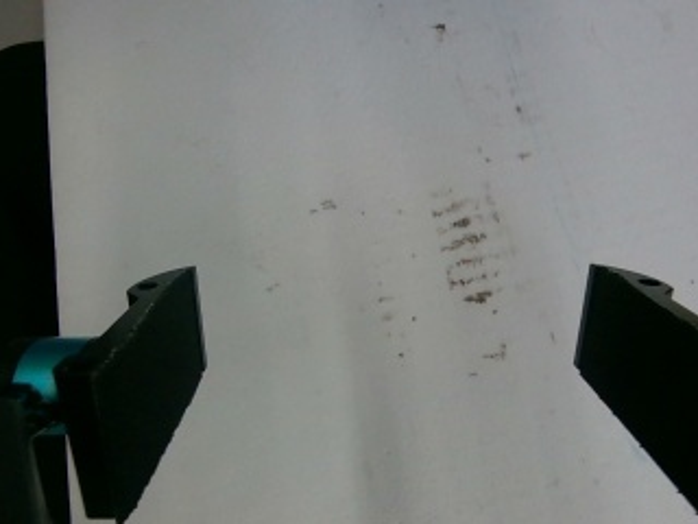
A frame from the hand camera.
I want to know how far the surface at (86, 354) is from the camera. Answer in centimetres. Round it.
7 cm
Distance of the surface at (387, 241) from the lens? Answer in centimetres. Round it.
28 cm
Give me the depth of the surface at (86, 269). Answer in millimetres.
271 mm
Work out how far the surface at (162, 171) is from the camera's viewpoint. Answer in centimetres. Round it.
29 cm
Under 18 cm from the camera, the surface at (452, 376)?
No
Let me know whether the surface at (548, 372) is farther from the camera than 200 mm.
Yes
